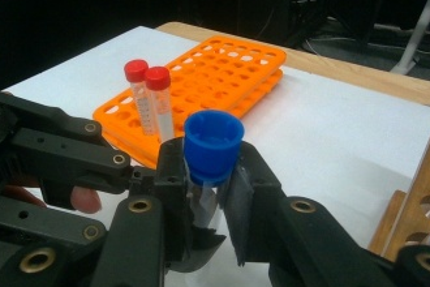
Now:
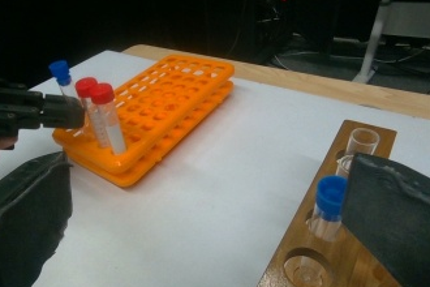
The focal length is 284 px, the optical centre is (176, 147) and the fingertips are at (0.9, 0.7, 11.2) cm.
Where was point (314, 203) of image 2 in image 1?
[426, 229]
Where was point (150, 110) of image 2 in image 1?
[196, 96]
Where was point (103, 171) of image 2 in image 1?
[146, 159]
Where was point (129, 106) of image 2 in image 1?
[173, 90]
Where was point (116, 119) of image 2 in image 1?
[168, 107]
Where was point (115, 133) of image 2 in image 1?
[165, 122]
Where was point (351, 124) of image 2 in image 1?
out of view
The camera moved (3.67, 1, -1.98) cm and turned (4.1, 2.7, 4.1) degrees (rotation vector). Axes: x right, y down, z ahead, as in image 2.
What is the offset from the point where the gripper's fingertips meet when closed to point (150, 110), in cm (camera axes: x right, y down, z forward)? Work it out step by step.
Match in image 1: (196, 96)
Lens distortion: small
With the camera's turn undone = (196, 96) rotated by (-4.1, -2.7, -4.1) degrees = (180, 116)
Parallax in x = 180 - 150 = 30 px
Pixels from centre = 180 - 176 = 4 px
Depth = (focal length * move right - pixels from centre * move ahead) / parallax = (284 * 3.67 - 4 * (-1.98)) / 30 = (1042.28 - (-7.92)) / 30 = 1050.2 / 30 = 35.0 cm
Right of the camera = (x - centre x) * depth / focal length = (150 - 176) * 35.0 / 284 = -3.2 cm
Down from the camera = (y - centre y) * depth / focal length = (110 - 147) * 35.0 / 284 = -4.6 cm
From the fingertips = (right, down, depth) - fingertips = (-3.2, -4.6, 35.0) - (0.9, 0.7, 11.2) = (-4.1, -5.3, 23.8) cm
Would the fingertips close on that exact spot? no
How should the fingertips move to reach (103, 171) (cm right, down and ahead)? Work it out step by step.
Match in image 1: (146, 159)
Lens distortion: small
With the camera's turn undone = (146, 159) rotated by (-4.1, -2.7, -4.1) degrees = (134, 182)
Parallax in x = 134 - 103 = 31 px
Pixels from centre = 134 - 176 = -42 px
Depth = (focal length * move right - pixels from centre * move ahead) / parallax = (284 * 3.67 - (-42) * (-1.98)) / 31 = (1042.28 - 83.16) / 31 = 959.12 / 31 = 30.9 cm
Right of the camera = (x - centre x) * depth / focal length = (103 - 176) * 30.9 / 284 = -7.9 cm
Down from the camera = (y - centre y) * depth / focal length = (171 - 147) * 30.9 / 284 = 2.6 cm
From the fingertips = (right, down, depth) - fingertips = (-7.9, 2.6, 30.9) - (0.9, 0.7, 11.2) = (-8.8, 1.9, 19.7) cm
Would the fingertips close on that exact spot? no
